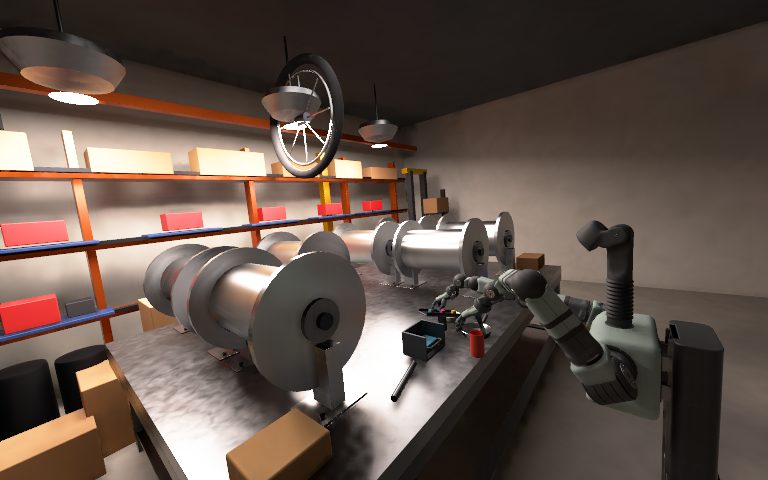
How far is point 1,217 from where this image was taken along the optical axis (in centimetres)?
268.1

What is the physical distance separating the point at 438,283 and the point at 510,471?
4.917 feet

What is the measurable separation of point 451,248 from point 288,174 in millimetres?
2728

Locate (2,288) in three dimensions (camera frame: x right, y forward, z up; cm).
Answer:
(-351.8, 269.0, -44.7)

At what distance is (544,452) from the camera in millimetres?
1884

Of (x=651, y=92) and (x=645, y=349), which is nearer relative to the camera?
(x=645, y=349)

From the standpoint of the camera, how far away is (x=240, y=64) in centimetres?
363.8

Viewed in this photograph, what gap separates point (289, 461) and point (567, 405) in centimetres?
232.3

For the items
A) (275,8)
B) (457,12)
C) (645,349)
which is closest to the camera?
(645,349)

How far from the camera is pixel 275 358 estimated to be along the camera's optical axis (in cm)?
105.8

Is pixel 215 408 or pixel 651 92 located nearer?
pixel 215 408

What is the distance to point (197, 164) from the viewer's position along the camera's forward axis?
3.266 meters

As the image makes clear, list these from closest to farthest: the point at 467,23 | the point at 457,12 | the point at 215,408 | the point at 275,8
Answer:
the point at 215,408 < the point at 275,8 < the point at 457,12 < the point at 467,23

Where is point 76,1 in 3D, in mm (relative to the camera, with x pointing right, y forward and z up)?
(-2554, 2423, 1981)

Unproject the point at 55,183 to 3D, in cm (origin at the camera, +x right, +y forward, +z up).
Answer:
(-329.9, 292.9, 56.7)

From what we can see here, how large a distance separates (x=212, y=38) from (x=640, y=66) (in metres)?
5.865

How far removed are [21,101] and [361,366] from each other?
159.50 inches

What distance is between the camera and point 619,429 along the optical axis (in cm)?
201.3

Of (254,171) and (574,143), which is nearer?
(254,171)

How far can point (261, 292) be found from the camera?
1.031m

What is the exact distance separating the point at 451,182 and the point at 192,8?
523.9 centimetres

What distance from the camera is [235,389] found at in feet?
4.556

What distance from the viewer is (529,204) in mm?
5672
